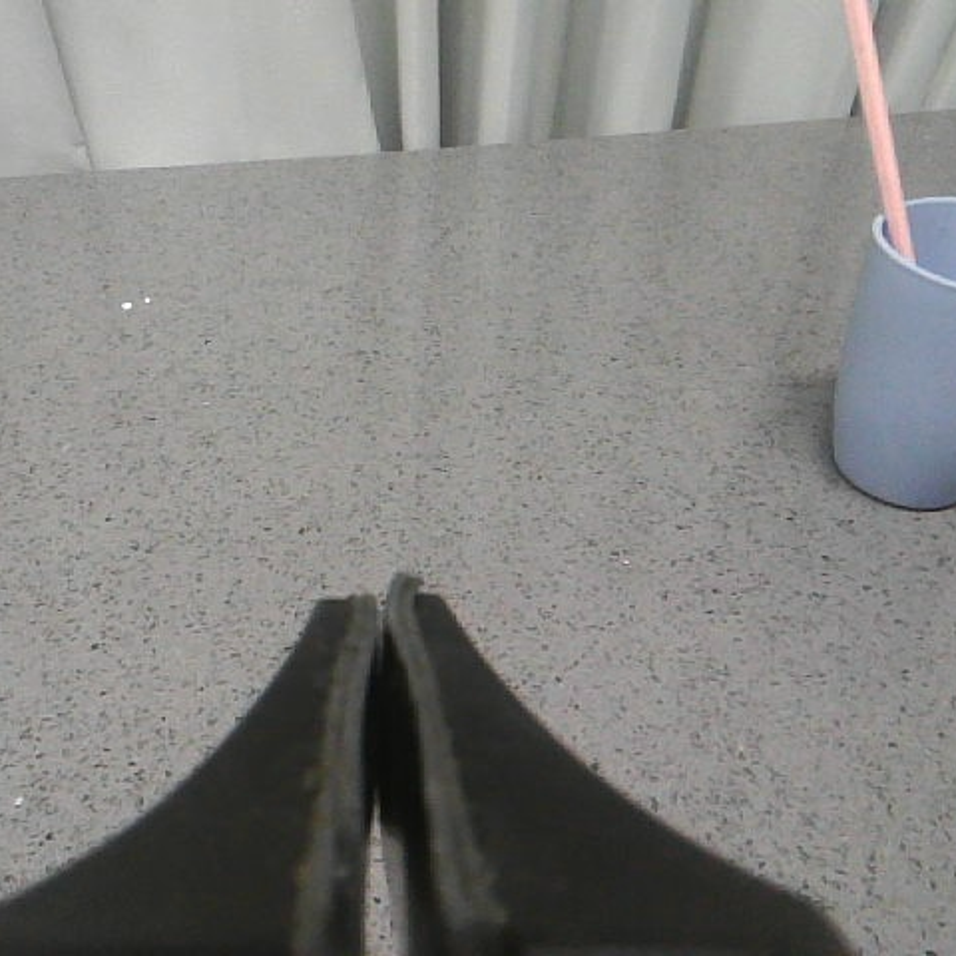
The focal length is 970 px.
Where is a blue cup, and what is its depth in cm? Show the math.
Location: (923, 417)
Edges: (923, 200), (923, 508)
Apparent size = 508 − 200 = 308 px
Physical size ≈ 12.0 cm
Distance = focal length × physical size ÷ apparent size = 970 × 12.0 ÷ 308 = 37.8 cm
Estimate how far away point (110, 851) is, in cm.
6.6
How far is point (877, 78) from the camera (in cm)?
34.6
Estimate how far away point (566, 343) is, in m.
0.493
